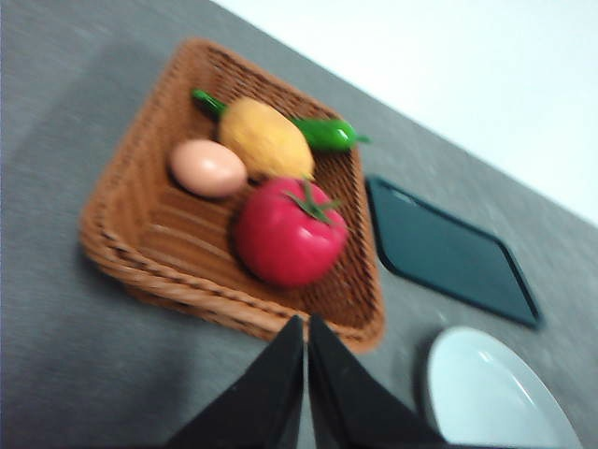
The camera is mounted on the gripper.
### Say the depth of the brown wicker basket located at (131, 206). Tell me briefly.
26.3 centimetres from the camera.

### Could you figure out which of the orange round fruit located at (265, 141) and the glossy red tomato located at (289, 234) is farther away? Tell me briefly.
The more distant is the orange round fruit.

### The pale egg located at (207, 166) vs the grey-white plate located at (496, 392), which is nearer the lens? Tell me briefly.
The pale egg sits closer.

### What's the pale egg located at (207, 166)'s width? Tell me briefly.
5.8 centimetres, roughly.

